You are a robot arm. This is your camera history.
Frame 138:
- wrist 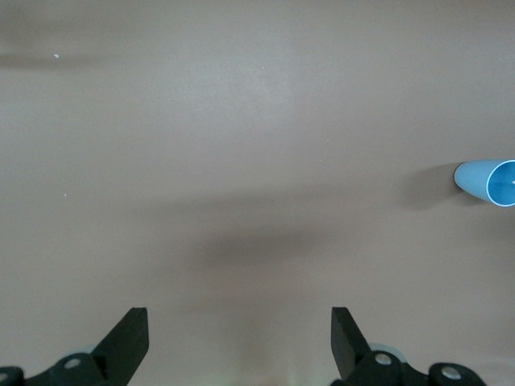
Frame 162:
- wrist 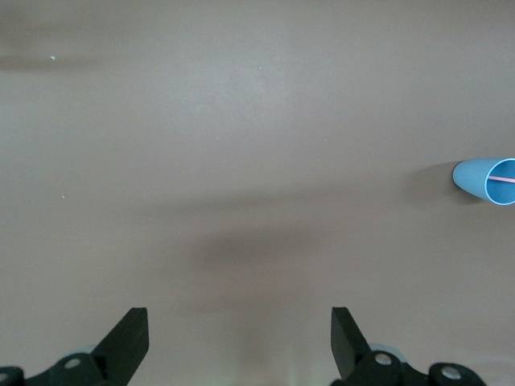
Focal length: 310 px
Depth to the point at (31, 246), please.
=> 60 cm
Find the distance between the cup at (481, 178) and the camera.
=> 53 cm
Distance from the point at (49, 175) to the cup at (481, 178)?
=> 77 cm
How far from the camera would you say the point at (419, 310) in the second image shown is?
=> 67 cm
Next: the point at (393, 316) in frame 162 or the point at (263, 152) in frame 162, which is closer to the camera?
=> The point at (263, 152) in frame 162
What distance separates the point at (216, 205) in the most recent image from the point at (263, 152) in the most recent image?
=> 13 cm
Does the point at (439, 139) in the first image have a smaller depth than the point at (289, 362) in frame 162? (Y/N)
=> Y
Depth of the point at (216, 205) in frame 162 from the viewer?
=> 60 cm
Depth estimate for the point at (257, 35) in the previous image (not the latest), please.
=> 53 cm
